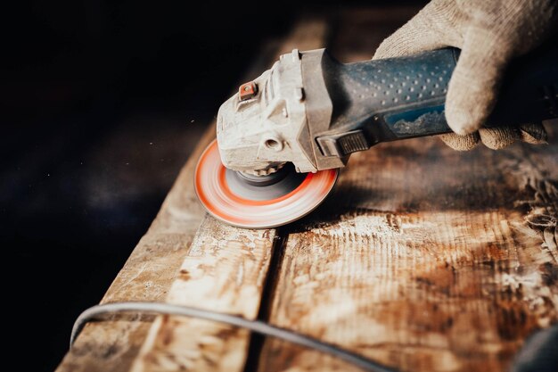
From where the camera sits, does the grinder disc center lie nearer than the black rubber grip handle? no
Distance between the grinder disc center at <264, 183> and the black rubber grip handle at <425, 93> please In the real scene, the grinder disc center at <264, 183> and the black rubber grip handle at <425, 93> are separated by 162 mm, point to point.
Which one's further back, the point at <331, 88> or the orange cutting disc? Comparing the orange cutting disc and the point at <331, 88>, the more distant object is the orange cutting disc.
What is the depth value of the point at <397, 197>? From the lens, the point at <397, 197> is about 512 mm away.
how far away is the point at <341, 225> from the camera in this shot In camera coordinates, the point at <341, 225> has a depth of 474 mm.
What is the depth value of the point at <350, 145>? The point at <350, 145> has a depth from the camera of 424 mm.
